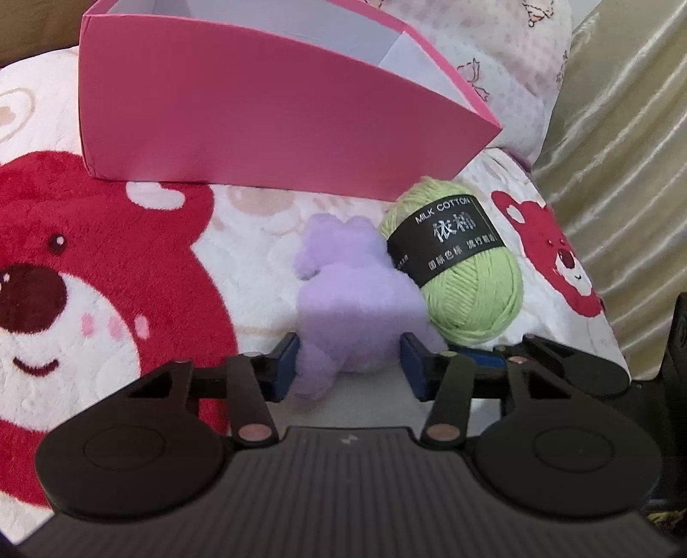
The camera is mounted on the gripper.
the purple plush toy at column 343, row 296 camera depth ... 16 cm
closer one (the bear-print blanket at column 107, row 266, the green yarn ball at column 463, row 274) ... the bear-print blanket
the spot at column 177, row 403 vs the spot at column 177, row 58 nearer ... the spot at column 177, row 403
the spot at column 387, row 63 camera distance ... 32 cm
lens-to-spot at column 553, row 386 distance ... 7 cm
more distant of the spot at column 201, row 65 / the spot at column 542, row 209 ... the spot at column 542, row 209
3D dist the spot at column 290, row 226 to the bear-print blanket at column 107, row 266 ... 12 cm
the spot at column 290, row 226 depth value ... 20 cm
